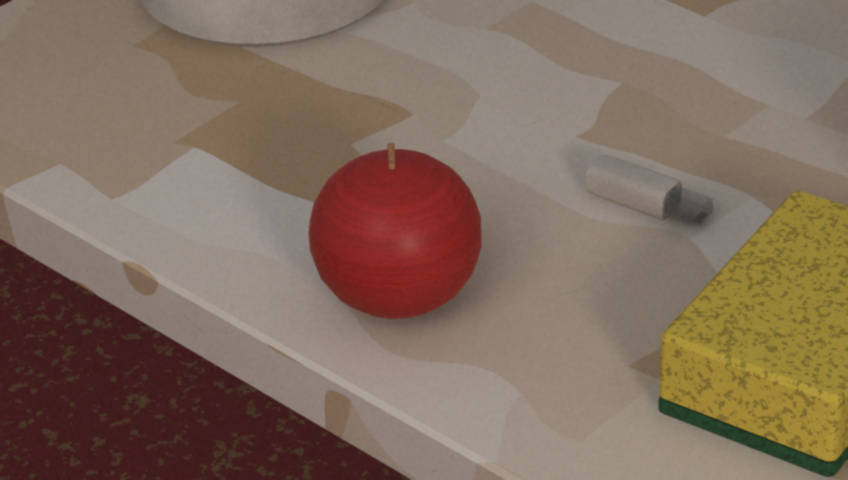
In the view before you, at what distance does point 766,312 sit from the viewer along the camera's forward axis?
769 mm

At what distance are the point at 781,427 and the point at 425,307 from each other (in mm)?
141

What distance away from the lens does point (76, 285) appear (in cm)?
215.4

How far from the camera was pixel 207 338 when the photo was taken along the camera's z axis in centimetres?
85.2

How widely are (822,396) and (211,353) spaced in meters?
0.247

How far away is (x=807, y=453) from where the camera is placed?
0.750 m

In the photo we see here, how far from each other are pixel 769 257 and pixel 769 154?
0.126m

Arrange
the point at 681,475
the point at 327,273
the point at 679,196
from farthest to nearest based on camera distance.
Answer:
the point at 679,196, the point at 327,273, the point at 681,475

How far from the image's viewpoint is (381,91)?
96.2cm

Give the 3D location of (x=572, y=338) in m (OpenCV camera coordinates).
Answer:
(0.055, 0.036, 0.818)

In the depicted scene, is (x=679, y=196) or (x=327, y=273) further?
(x=679, y=196)

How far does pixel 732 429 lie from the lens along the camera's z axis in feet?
2.510

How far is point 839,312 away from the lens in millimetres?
768

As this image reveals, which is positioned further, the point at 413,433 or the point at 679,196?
the point at 679,196

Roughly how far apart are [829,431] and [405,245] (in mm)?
164

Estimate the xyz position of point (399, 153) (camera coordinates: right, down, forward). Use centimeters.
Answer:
(-0.9, -3.2, 81.7)

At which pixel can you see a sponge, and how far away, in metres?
(770,341), 0.756 metres

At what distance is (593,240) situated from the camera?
2.846ft
